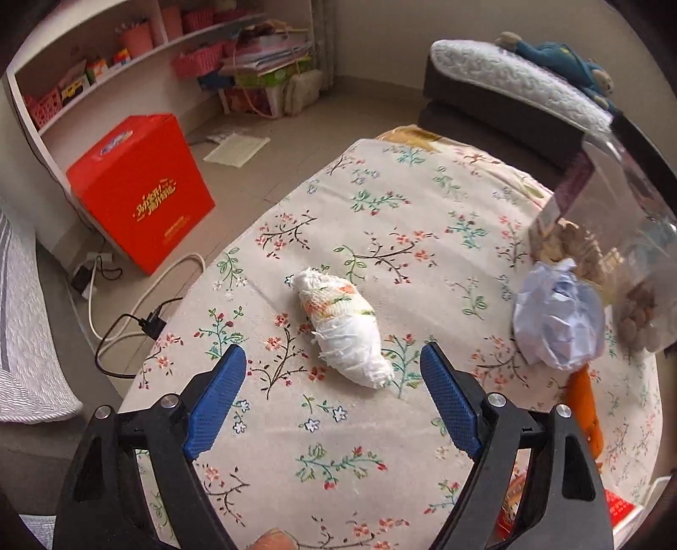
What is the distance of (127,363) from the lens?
0.408m

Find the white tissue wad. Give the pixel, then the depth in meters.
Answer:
[343,326], 0.143 meters

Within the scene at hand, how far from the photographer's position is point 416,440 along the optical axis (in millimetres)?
131

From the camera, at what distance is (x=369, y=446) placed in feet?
0.432

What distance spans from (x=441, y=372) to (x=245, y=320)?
0.443 ft

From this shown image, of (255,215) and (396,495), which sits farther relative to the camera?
(255,215)

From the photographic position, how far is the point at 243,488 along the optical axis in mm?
118

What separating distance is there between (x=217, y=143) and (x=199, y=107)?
308 millimetres

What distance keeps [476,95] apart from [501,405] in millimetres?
465

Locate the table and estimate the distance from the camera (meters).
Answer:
(423,203), 0.219 meters

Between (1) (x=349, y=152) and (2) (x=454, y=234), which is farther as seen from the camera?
(1) (x=349, y=152)

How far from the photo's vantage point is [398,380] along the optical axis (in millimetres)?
151

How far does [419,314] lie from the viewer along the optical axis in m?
0.171

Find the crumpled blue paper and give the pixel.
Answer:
[559, 317]

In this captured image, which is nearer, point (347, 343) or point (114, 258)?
point (347, 343)

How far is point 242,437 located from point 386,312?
12.7 centimetres

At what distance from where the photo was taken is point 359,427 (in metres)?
0.138

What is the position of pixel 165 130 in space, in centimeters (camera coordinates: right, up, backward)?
(-33.1, 29.6, -37.2)

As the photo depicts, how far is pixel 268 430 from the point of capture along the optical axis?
13.9 cm

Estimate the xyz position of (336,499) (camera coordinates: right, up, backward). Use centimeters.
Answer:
(0.1, -13.0, -11.5)
